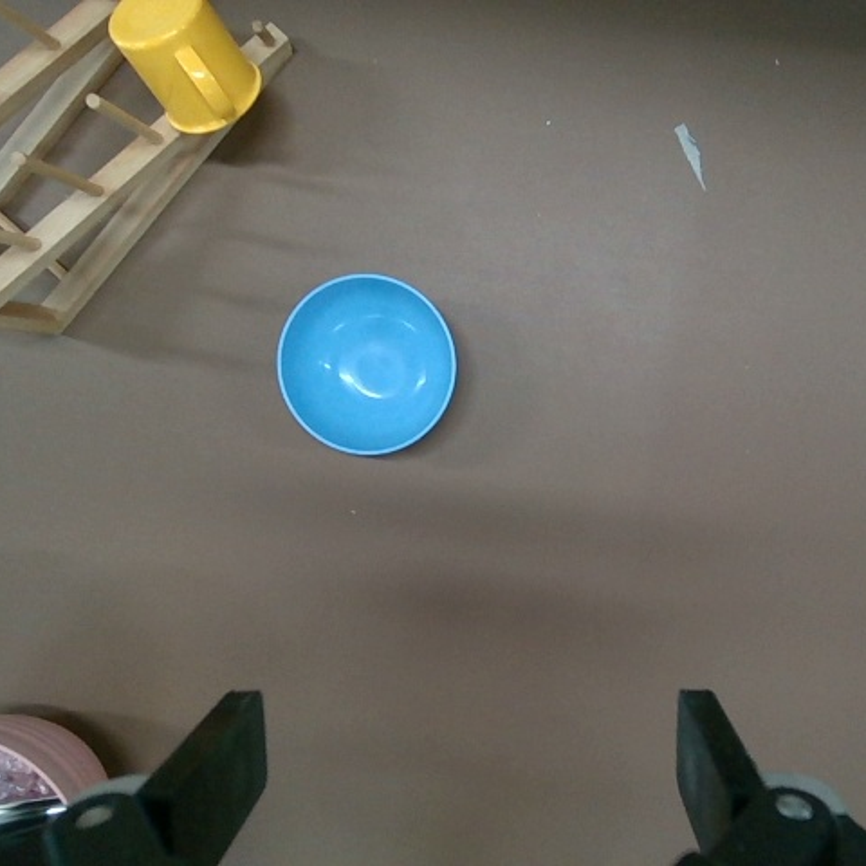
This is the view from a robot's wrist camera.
### I need the width of the blue bowl at (x=365, y=367). [millimetres] Number only.
137

### Please report the distance between the lens and the blue bowl at (x=365, y=367). [millimetres] Number only.
559

